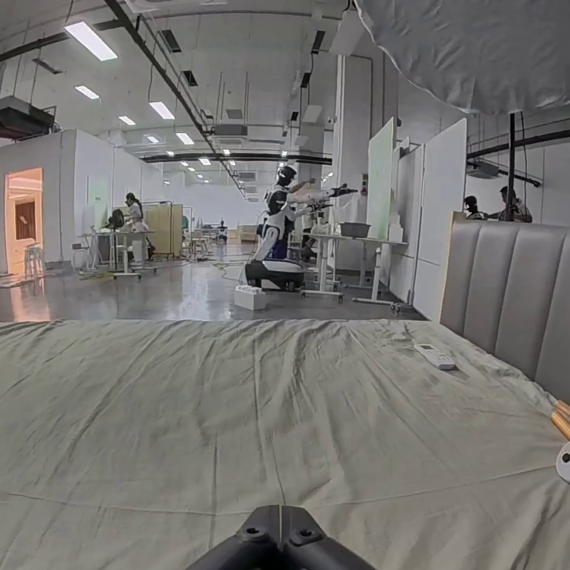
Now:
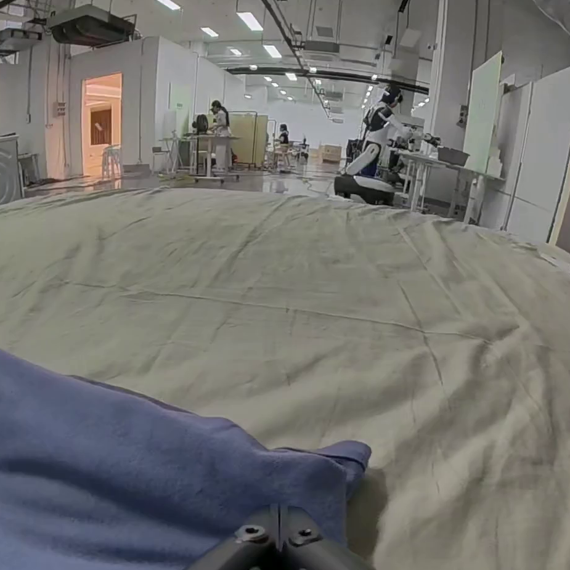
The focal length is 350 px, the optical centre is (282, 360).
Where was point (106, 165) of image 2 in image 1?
[28, 263]
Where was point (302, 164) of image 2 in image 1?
[221, 247]
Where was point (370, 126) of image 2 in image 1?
[270, 209]
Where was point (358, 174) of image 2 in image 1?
[267, 258]
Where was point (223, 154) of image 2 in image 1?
[140, 248]
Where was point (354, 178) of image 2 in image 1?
[263, 263]
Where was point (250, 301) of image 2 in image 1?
[74, 499]
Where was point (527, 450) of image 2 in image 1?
out of view
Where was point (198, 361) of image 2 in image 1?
[27, 567]
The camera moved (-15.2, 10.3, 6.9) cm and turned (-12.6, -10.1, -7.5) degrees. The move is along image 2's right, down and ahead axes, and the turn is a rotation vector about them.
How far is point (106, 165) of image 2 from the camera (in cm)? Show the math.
Same point in image 1: (28, 263)
Lens distortion: too large to triangulate
Depth ≈ 527.3 cm
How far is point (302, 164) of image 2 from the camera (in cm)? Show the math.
Same point in image 1: (221, 247)
Lens distortion: too large to triangulate
Depth ≈ 611.8 cm
